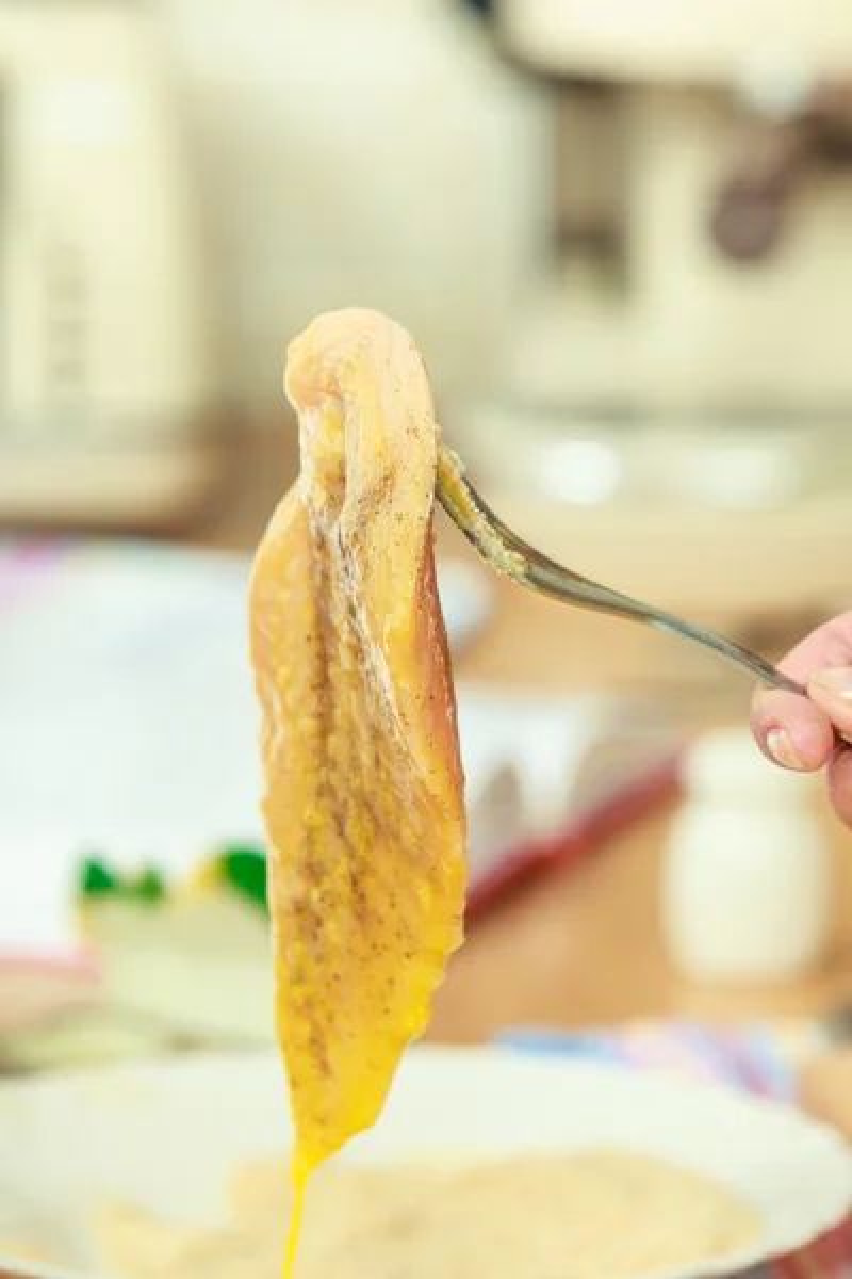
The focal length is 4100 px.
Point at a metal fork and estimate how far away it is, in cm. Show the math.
Position in the image: (565, 580)
Edges: (437, 495), (804, 695)
Size in pixels = √((804 - 437)² + (695 - 495)²) = 418 px
Real size ≈ 10.5 cm
Distance = focal length · real size / size in pixels = 4100 · 10.5 / 418 = 103.0 cm
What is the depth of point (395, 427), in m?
1.014
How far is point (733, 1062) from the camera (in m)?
1.332
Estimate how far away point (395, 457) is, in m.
1.012
